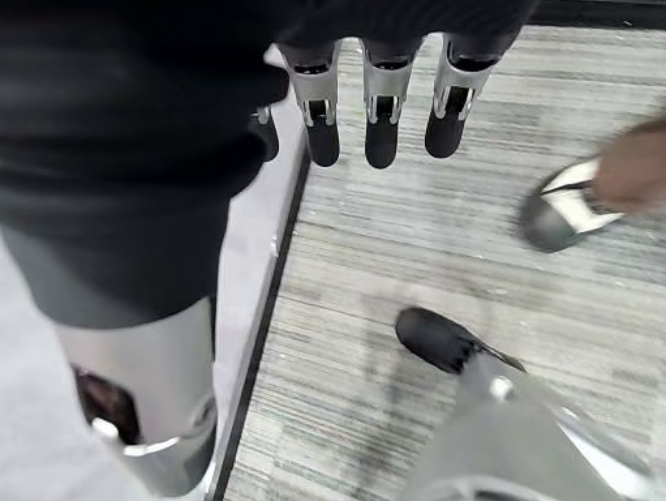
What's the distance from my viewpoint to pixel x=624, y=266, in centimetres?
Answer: approx. 56.2 centimetres
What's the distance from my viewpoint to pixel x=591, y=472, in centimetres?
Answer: approx. 20.6 centimetres
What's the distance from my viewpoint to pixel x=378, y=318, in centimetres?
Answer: approx. 64.6 centimetres
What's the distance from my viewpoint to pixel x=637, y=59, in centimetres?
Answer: approx. 60.7 centimetres
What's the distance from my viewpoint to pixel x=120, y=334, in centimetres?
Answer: approx. 6.4 centimetres
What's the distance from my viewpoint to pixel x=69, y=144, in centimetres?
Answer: approx. 4.8 centimetres
